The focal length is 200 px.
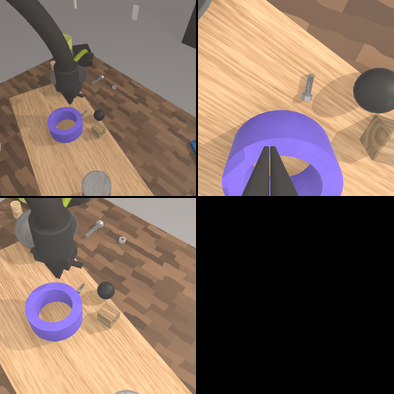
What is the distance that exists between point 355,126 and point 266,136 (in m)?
0.105

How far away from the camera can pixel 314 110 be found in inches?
8.31

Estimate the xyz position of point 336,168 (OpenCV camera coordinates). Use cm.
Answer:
(3.5, 6.3, 18.3)

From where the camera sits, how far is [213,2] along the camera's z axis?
159 millimetres

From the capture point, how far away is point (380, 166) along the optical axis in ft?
0.823

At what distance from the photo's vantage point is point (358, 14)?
17.6cm

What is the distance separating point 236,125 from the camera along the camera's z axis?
211mm

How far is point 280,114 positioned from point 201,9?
116mm

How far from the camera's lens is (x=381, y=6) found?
17.5 cm

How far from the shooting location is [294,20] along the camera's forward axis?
0.565 feet

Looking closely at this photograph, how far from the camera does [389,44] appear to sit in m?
0.190

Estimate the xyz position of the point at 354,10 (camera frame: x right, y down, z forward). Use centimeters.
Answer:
(4.8, -7.3, 17.4)

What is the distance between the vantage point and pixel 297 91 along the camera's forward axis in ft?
0.657

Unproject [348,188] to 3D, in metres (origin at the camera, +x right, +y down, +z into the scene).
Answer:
(0.065, 0.115, 0.264)
